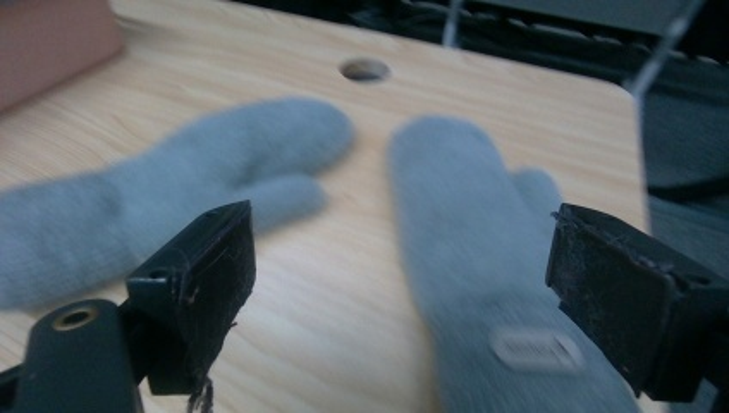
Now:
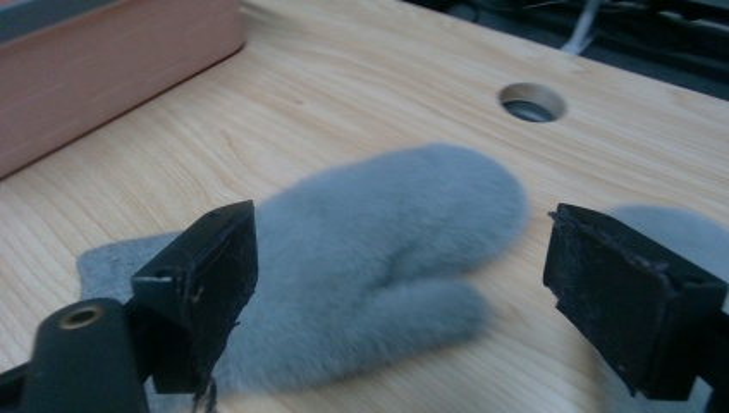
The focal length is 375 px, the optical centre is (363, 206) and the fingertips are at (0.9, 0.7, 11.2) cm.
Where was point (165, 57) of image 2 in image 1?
[48, 58]
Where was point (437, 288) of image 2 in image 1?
[284, 181]
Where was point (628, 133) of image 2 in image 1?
[432, 83]
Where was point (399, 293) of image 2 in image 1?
[257, 187]
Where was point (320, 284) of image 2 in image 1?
[194, 183]
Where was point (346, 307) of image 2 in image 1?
[216, 194]
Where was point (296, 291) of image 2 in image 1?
[176, 190]
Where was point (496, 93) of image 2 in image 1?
[337, 66]
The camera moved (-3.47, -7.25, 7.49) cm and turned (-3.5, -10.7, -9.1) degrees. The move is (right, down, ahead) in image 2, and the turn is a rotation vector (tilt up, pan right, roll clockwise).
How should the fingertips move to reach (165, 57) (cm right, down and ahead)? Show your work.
In image 1: (48, 58)
Lens distortion: small
Without the rotation = (48, 58) rotated by (3.5, 10.7, 9.1) degrees = (171, 12)
Shift in y = 12 − 57 = -45 px
Pixels from centre = 12 − 206 = -194 px
Depth = (focal length × move down − pixels from centre × move ahead) / shift = (375 × (-7.25) − (-194) × 7.49) / (-45) = (-2718.75 − (-1453.06)) / (-45) = -1265.69 / (-45) = 28.1 cm
Right of the camera = (x − centre x) × depth / focal length = (165 − 363) × 28.1 / 375 = -14.8 cm
Down from the camera = (y − centre y) × depth / focal length = (57 − 206) × 28.1 / 375 = -11.2 cm
Offset = (right, down, depth) − fingertips = (-14.8, -11.2, 28.1) − (0.9, 0.7, 11.2) = (-15.7, -11.9, 16.9) cm
Is that point where the fingertips would close? no
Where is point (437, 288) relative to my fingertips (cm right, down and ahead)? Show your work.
In image 1: (284, 181)
Lens distortion: small
Without the rotation = (284, 181) rotated by (3.5, 10.7, 9.1) degrees = (361, 152)
Shift in y = 152 − 288 = -136 px
Pixels from centre = 152 − 206 = -54 px
Depth = (focal length × move down − pixels from centre × move ahead) / shift = (375 × (-7.25) − (-54) × 7.49) / (-136) = (-2718.75 − (-404.46)) / (-136) = -2314.29 / (-136) = 17.0 cm
Right of the camera = (x − centre x) × depth / focal length = (437 − 363) × 17.0 / 375 = 3.4 cm
Down from the camera = (y − centre y) × depth / focal length = (288 − 206) × 17.0 / 375 = 3.7 cm
Offset = (right, down, depth) − fingertips = (3.4, 3.7, 17.0) − (0.9, 0.7, 11.2) = (2.5, 3.0, 5.8) cm
Is that point where the fingertips would close? no
